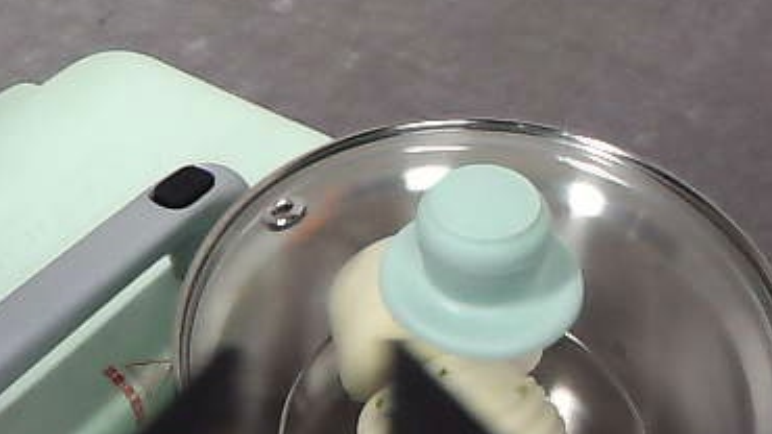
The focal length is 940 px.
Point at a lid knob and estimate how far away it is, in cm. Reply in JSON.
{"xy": [480, 278], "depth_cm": 21.6}
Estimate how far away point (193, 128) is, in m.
0.40
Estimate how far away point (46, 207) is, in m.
0.37
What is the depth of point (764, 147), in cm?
49.8
